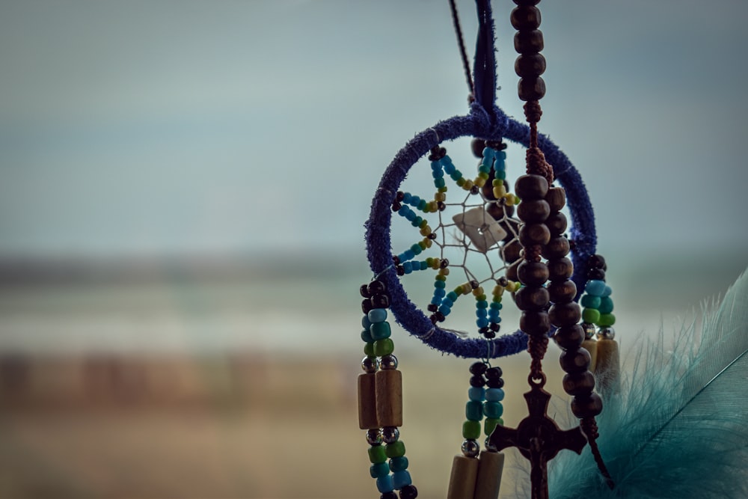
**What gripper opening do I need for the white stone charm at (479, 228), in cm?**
0.8 cm

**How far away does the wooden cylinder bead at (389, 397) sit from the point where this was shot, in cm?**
27.4 cm

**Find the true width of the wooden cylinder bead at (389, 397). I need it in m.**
0.006 m

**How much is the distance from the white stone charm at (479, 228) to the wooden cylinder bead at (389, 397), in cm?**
5.2 cm

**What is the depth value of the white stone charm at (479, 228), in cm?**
29.7 cm

